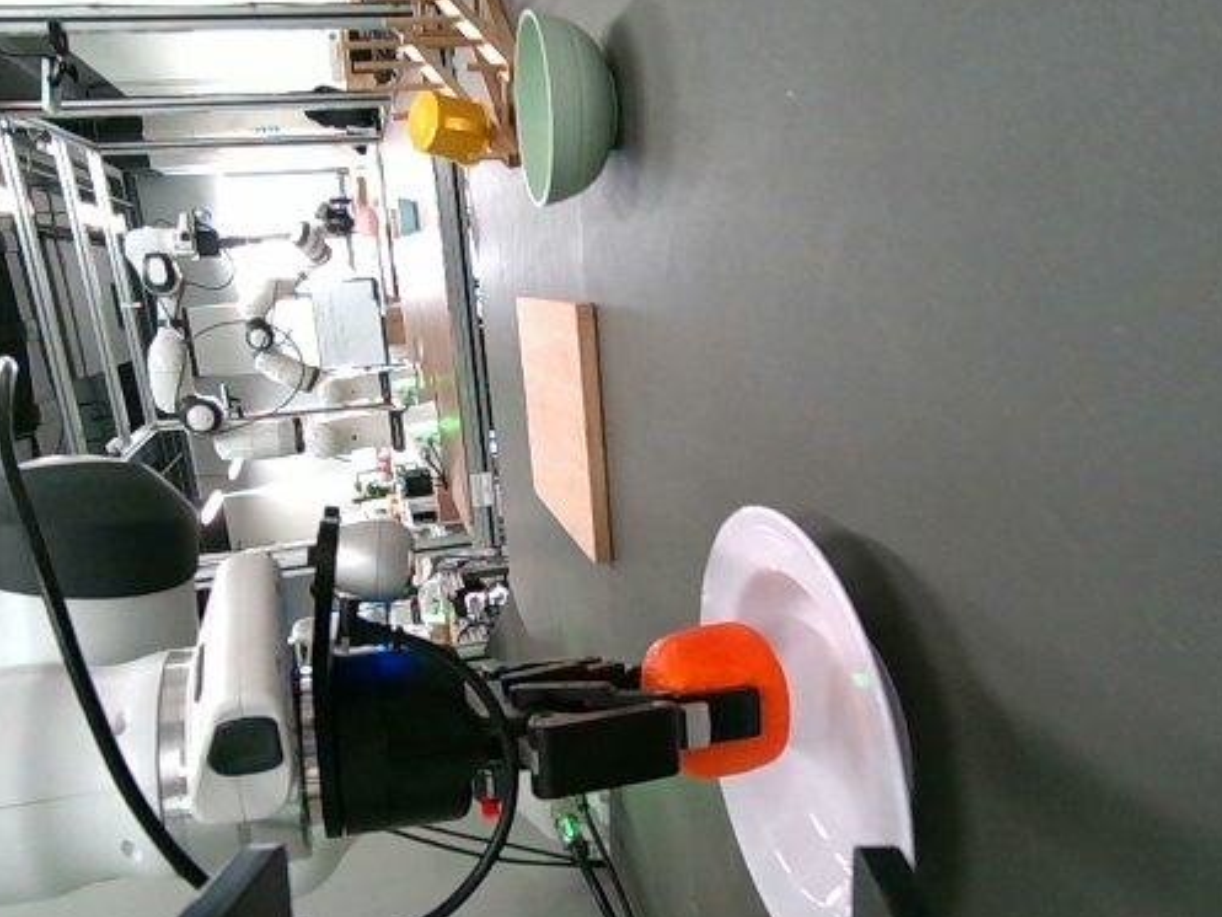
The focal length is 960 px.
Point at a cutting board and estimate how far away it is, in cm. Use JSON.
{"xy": [561, 367], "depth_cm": 91.1}
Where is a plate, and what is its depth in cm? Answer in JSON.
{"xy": [829, 797], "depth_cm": 45.4}
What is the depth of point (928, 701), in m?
0.38
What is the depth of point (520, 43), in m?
0.71
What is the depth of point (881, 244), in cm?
36.5
